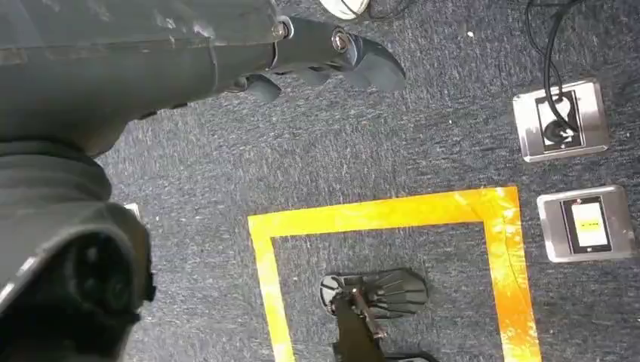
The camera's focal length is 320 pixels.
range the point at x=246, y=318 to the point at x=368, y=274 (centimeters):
37.8
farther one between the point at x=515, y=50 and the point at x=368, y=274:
point at x=368, y=274
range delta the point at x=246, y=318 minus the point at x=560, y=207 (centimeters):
32.3
